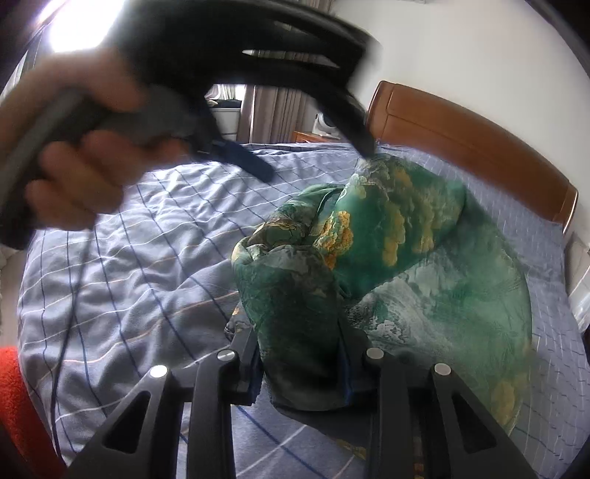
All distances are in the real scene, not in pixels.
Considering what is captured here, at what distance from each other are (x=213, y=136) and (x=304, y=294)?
91 millimetres

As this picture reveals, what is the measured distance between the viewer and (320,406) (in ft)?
0.27

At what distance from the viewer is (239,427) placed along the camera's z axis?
0.11 metres

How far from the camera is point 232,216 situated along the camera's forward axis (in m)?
0.36

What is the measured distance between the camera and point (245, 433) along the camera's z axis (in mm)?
110

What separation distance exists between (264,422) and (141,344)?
13.8cm

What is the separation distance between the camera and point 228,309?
21.9 cm

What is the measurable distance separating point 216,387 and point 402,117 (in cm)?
185.7

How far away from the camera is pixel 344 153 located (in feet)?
2.91

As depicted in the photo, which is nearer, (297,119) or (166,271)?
(166,271)

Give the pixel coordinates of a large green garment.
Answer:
[424, 294]

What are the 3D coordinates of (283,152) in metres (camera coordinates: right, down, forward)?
(-0.052, -0.347, 0.735)

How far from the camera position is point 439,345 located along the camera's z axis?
0.567 ft

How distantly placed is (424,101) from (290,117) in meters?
1.24

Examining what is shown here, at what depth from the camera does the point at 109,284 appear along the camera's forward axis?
0.20 m

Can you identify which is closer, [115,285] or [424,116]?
[115,285]

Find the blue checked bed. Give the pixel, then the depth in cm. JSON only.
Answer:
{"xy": [128, 276], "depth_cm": 22.0}

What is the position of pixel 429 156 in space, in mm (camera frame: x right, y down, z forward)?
(861, -637, 1220)
